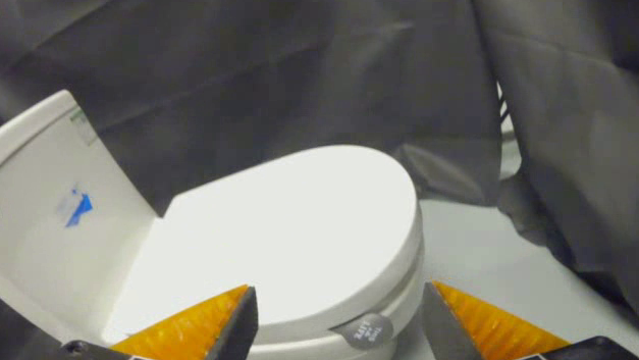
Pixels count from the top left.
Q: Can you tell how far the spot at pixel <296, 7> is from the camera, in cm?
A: That's 77 cm.
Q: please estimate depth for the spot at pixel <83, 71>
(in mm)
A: The depth is 735 mm.
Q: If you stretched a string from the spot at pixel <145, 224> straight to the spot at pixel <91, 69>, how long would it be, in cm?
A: I'd say 58 cm.
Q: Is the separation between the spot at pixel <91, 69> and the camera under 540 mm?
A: no
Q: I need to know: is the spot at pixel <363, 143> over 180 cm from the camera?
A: no
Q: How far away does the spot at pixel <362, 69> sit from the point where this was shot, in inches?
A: About 35 in.
